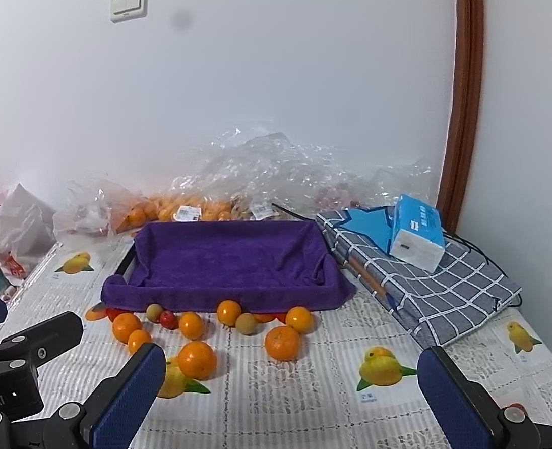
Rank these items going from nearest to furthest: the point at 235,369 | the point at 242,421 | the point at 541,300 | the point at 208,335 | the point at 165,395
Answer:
the point at 242,421, the point at 165,395, the point at 235,369, the point at 208,335, the point at 541,300

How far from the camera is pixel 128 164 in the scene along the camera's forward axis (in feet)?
2.253

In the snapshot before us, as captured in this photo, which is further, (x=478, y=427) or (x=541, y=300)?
(x=541, y=300)

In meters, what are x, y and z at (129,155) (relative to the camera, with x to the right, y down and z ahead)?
(-0.352, -0.172, 0.679)

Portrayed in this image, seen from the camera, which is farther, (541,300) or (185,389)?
(541,300)

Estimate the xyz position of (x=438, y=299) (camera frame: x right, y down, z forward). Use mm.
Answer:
(233, 104, 392)

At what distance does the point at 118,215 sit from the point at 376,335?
0.526 meters

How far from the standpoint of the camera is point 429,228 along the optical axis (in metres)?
0.480

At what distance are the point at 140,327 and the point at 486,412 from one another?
38.2 centimetres

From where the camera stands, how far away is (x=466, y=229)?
699mm

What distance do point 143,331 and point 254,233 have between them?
0.948ft

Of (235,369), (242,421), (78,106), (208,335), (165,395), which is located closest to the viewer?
(242,421)

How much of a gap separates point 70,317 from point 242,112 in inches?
23.98

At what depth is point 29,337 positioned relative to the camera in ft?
0.324

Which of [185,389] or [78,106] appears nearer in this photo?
[185,389]

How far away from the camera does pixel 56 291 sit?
429 millimetres

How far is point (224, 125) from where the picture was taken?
2.207ft

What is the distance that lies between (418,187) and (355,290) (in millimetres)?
404

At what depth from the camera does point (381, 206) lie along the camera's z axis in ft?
2.054

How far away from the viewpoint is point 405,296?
37.2 cm

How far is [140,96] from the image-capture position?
0.626 meters

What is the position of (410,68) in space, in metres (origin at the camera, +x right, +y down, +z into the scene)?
(0.311, -0.382, 0.629)

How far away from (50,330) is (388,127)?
2.443 ft
